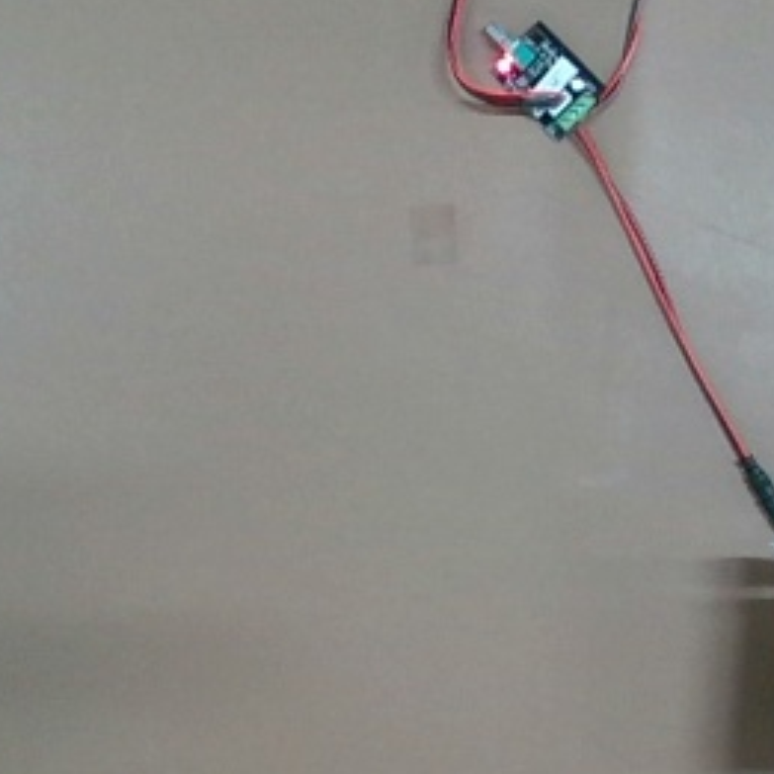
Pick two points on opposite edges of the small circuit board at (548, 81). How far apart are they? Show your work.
Actual size ≈ 6.3 cm
Endpoints: (493, 26), (583, 116)
Apparent size = √((583 − 493)² + (116 − 26)²) = 127 px
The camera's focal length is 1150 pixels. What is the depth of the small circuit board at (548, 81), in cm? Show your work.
Distance from the camera = focal length × actual size ÷ apparent size = 1150 × 6.3 ÷ 127 = 57.0 cm
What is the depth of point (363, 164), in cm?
57.7
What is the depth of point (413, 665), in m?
0.61
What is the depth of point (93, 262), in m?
0.58
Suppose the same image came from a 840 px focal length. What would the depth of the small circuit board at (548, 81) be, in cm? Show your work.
Distance from the camera = focal length × actual size ÷ apparent size = 840 × 6.3 ÷ 127 = 41.7 cm
